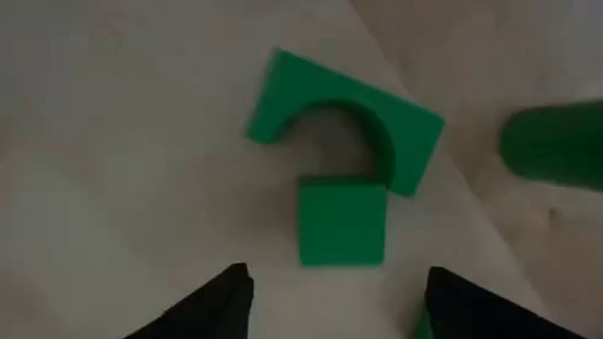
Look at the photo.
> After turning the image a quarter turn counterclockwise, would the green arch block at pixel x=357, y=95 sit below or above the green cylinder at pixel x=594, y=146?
below
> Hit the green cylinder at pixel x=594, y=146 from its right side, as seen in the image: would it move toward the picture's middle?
yes
